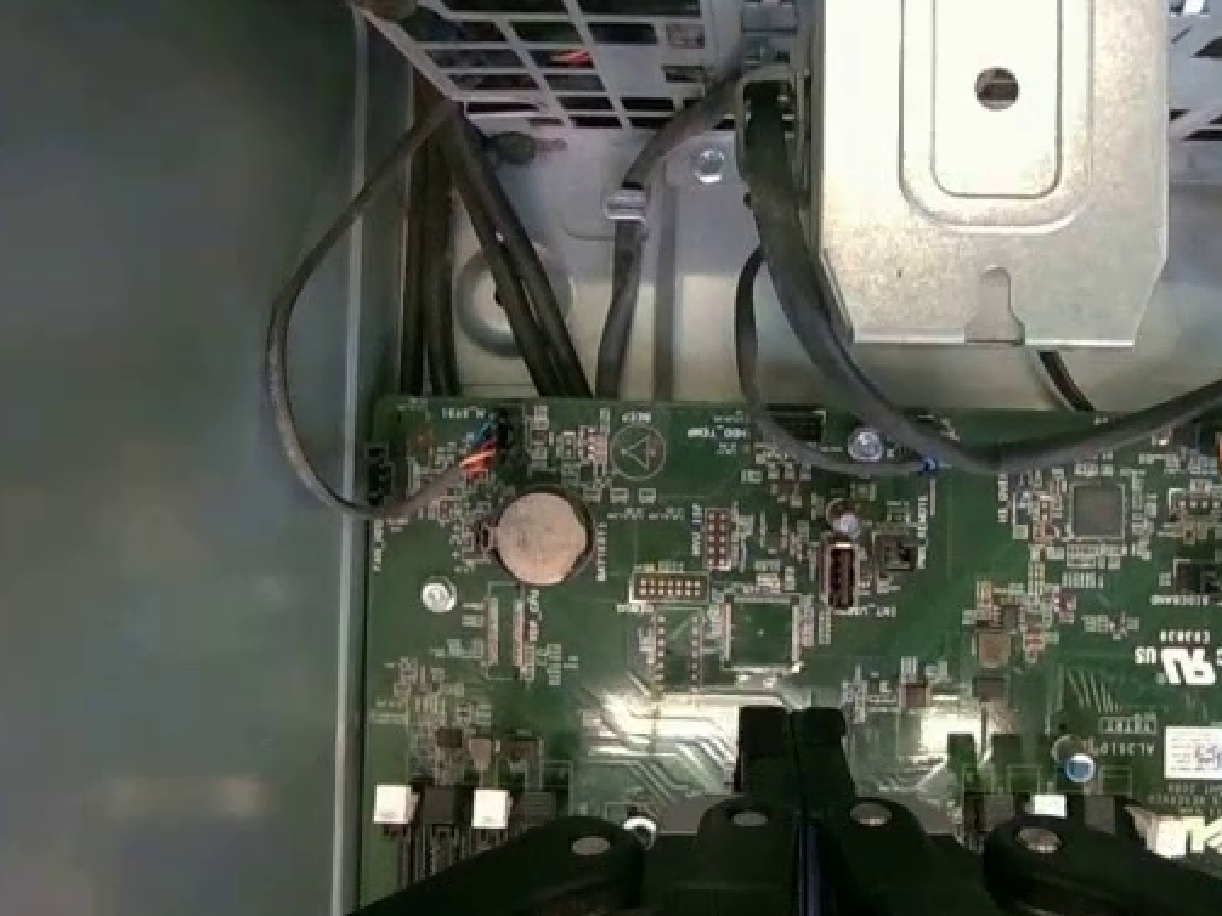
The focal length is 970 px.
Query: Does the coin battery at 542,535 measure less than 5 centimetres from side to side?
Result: Yep.
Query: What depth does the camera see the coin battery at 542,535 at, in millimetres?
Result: 209 millimetres.
